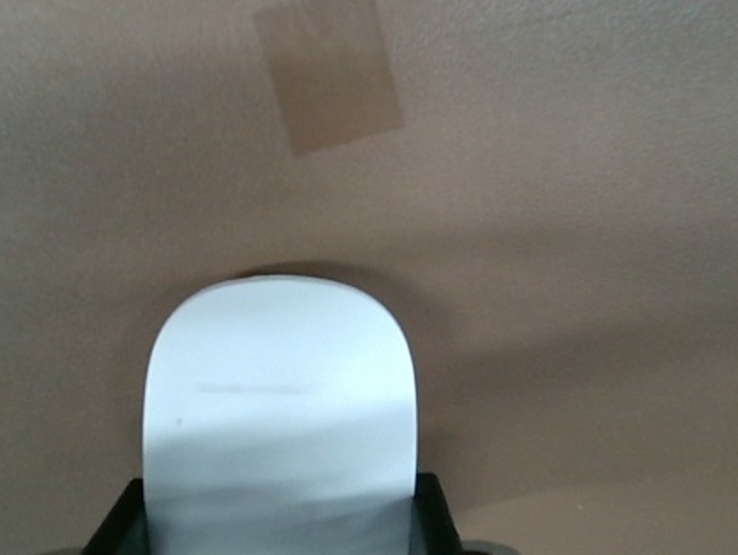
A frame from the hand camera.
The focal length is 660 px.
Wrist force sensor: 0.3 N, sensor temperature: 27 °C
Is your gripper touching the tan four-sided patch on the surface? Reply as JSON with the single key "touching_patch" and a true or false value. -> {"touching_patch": false}
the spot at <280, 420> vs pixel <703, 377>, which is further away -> pixel <703, 377>
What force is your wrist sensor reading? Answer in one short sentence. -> The wrist force sensor reads 0.3 N.
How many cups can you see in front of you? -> There are no cups in view.
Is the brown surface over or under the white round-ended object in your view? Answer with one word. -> Under
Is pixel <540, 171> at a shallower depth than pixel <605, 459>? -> Yes
